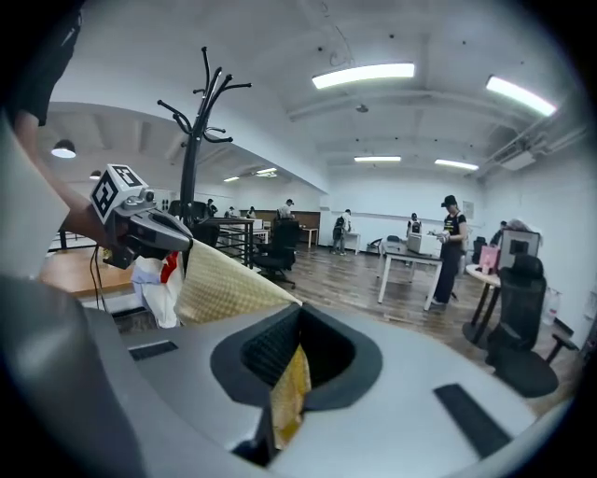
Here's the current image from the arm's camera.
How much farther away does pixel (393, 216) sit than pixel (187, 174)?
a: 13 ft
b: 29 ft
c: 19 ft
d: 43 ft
a: 13 ft
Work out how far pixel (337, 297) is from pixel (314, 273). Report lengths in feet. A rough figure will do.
3 ft
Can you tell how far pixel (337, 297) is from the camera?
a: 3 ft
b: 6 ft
b: 6 ft
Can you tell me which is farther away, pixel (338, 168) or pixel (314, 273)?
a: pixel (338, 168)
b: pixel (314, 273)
a: pixel (338, 168)
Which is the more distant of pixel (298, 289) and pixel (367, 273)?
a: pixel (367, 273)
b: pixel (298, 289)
a: pixel (367, 273)
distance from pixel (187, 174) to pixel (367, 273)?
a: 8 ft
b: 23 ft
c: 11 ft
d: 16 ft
c: 11 ft
